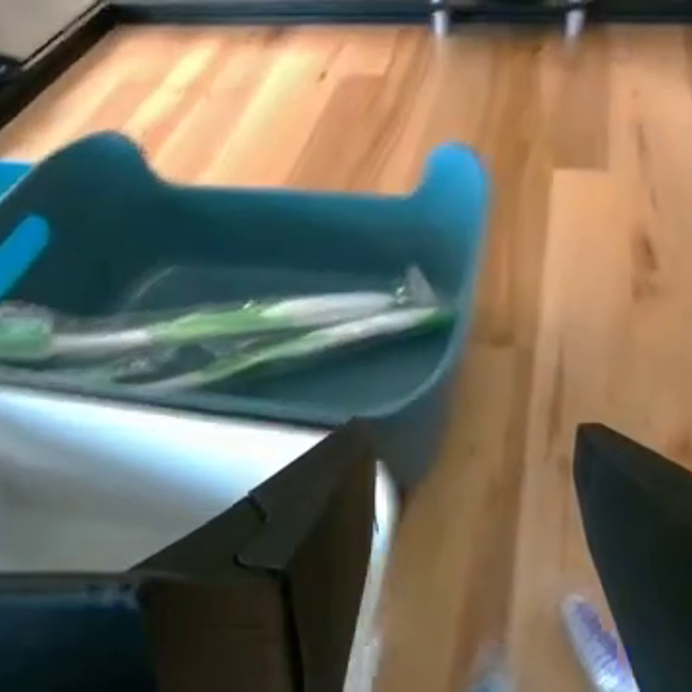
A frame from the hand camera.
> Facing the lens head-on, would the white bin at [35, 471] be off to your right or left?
right
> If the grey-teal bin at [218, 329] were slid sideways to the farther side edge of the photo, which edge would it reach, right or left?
right
